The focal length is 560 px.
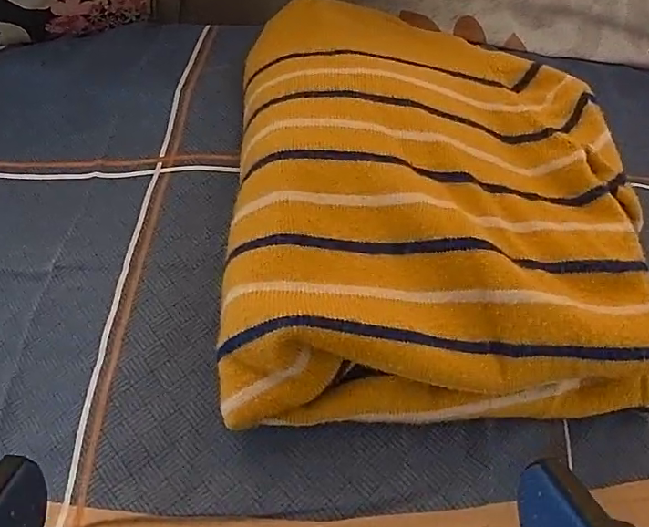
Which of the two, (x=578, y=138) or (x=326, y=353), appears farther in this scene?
(x=578, y=138)

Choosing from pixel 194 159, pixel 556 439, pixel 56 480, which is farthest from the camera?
pixel 194 159

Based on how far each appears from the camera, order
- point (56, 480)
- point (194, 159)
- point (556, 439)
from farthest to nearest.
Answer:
point (194, 159), point (556, 439), point (56, 480)

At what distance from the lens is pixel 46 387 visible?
0.231 meters

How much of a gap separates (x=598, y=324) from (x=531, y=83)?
149mm

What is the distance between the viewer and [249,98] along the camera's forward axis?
0.291 meters

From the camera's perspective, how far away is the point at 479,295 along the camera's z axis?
21.6cm

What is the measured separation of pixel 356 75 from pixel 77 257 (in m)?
0.175

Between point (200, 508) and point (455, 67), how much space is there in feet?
0.848

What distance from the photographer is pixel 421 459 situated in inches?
8.92

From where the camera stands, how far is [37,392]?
9.03 inches

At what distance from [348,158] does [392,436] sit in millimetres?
123

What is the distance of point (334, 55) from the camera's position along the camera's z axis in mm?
292

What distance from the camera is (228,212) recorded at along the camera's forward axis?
29.8cm

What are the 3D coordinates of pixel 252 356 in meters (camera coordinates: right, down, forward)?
(-0.027, 0.035, 0.207)

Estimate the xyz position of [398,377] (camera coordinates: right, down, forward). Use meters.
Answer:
(0.030, 0.046, 0.222)

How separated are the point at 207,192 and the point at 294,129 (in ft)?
0.245

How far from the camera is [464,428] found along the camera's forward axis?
9.28 inches

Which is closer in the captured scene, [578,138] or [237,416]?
[237,416]

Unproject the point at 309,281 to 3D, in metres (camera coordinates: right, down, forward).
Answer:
(-0.006, 0.007, 0.218)

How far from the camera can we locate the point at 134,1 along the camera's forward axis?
41.8 cm

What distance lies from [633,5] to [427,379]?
0.381 meters

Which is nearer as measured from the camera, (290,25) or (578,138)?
(578,138)
